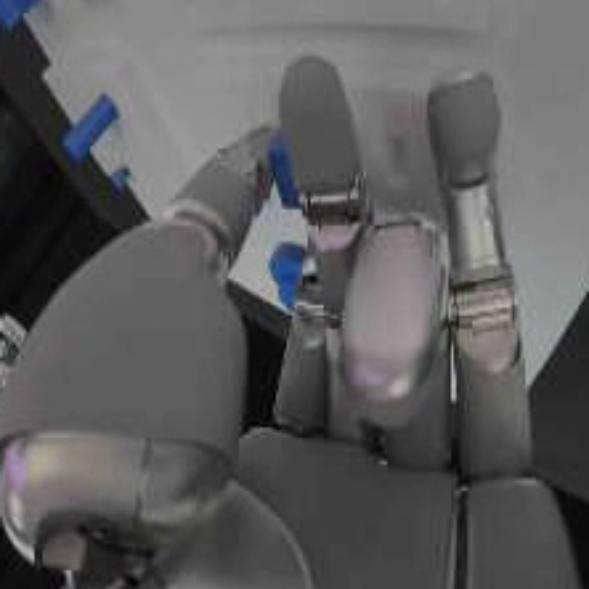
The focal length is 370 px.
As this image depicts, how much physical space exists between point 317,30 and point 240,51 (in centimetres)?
3.8

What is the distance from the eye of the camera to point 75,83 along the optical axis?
0.210 metres

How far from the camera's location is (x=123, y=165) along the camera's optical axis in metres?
0.269

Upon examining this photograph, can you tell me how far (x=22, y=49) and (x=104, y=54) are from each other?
20.4 centimetres

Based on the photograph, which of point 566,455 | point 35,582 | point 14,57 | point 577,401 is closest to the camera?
point 577,401

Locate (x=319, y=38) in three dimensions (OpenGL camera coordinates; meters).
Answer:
(0.009, 0.066, -0.105)

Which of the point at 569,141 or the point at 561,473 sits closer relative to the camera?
the point at 569,141

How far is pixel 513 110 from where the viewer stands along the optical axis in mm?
90

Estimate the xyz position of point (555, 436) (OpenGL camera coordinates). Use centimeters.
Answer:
(19.4, -9.1, -22.8)

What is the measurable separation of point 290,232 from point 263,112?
8.1cm

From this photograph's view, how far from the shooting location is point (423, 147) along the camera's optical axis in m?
0.112

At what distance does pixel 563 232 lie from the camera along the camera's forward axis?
0.357 ft

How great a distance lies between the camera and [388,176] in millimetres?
130

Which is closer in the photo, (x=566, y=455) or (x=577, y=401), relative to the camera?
(x=577, y=401)

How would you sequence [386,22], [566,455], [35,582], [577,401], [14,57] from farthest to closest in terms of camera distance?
[35,582], [14,57], [566,455], [577,401], [386,22]

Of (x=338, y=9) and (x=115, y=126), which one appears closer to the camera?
(x=338, y=9)

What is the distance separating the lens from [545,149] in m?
0.093

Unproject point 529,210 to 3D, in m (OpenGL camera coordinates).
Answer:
(0.083, 0.021, -0.112)

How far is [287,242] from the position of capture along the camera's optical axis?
227mm

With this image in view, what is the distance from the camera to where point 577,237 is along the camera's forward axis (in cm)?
10.7

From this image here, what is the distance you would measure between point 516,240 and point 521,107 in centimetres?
4.9

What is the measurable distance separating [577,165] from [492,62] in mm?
39

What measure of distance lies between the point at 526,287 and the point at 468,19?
103 mm
